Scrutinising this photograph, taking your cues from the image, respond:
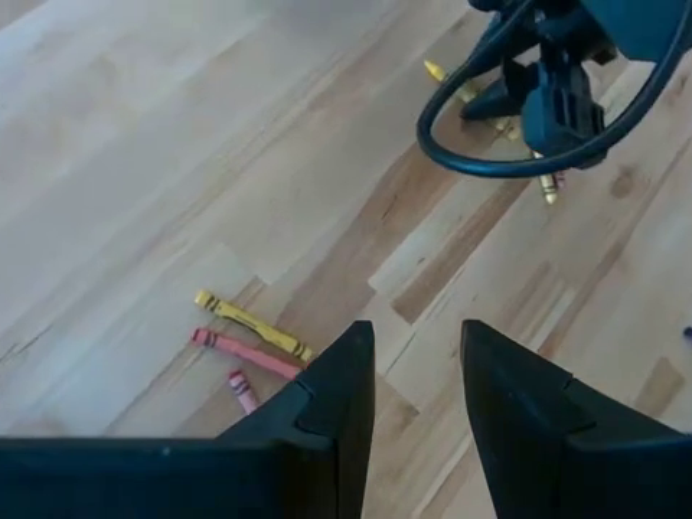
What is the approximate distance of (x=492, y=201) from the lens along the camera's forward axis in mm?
353

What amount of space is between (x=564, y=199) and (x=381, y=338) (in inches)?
7.53

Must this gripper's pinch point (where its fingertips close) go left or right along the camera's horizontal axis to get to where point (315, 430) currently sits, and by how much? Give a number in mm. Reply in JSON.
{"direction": "left", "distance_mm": 22}

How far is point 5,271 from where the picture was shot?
0.908 ft

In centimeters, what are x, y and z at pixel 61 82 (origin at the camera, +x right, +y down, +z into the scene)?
(-17.4, -10.8, 29.8)

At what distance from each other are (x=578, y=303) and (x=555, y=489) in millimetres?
336

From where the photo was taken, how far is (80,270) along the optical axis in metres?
0.285

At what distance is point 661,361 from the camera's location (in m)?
0.368

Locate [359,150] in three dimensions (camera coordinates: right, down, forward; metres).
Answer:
(0.010, -0.078, 0.335)

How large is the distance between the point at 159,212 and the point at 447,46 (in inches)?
9.80

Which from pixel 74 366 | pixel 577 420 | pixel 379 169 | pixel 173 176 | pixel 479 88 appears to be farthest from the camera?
pixel 479 88

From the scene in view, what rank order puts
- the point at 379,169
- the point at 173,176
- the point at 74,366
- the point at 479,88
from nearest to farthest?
the point at 74,366 → the point at 173,176 → the point at 379,169 → the point at 479,88

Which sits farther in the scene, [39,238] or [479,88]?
[479,88]

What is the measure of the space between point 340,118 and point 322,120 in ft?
0.045

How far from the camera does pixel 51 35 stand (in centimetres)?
30.0

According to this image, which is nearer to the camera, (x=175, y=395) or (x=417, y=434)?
(x=175, y=395)

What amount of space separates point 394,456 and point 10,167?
0.294 metres

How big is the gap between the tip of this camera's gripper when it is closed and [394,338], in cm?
21.6

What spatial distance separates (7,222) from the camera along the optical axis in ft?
0.920

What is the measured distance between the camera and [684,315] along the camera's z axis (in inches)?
14.94

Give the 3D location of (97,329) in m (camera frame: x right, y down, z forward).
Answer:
(-0.145, 0.041, 0.283)

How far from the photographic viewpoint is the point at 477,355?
89 mm

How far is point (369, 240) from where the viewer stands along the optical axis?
0.327 metres

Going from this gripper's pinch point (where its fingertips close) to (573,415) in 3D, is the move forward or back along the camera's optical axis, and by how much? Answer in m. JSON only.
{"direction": "back", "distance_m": 0.047}

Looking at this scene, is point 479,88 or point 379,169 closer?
point 379,169

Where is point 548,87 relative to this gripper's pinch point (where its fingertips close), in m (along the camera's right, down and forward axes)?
(0.097, -0.118, 0.148)

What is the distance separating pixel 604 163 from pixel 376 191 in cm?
20.7
